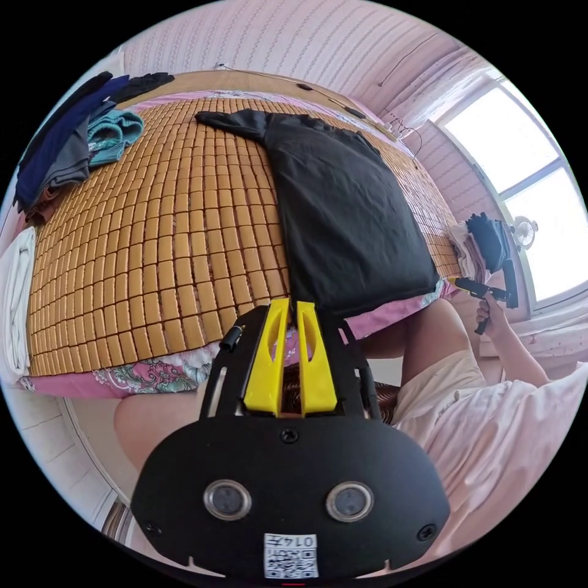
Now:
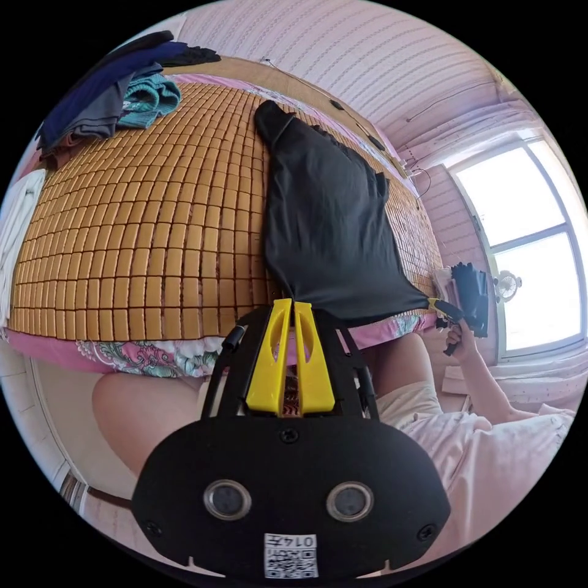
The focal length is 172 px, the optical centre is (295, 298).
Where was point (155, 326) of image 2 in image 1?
[159, 342]
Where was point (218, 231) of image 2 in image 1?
[205, 234]
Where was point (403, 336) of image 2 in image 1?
[431, 304]
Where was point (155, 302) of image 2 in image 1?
[155, 318]
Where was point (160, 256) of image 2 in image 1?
[152, 273]
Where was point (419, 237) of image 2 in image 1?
[424, 196]
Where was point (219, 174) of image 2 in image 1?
[195, 179]
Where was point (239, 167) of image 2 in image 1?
[214, 167]
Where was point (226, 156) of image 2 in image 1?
[200, 161]
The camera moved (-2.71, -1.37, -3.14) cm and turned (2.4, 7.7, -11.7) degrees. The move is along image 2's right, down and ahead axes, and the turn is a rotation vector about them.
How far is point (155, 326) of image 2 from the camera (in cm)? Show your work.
Same point in image 1: (159, 342)
Lens distortion: too large to triangulate
Depth ≈ 19.9 cm
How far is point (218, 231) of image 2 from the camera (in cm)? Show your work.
Same point in image 1: (205, 234)
Lens distortion: too large to triangulate
Depth ≈ 27.4 cm
